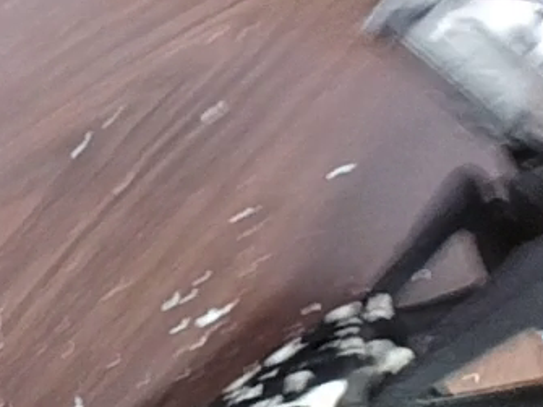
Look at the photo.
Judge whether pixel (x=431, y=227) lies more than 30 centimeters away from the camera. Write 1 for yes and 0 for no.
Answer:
0
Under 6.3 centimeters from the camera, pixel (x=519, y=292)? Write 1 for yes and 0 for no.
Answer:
0
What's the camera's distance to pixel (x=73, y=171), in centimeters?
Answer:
21.6
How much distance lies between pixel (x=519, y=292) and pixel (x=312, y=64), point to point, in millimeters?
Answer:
199
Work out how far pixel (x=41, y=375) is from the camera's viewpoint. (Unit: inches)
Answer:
6.8
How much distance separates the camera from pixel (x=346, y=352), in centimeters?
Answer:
16.3
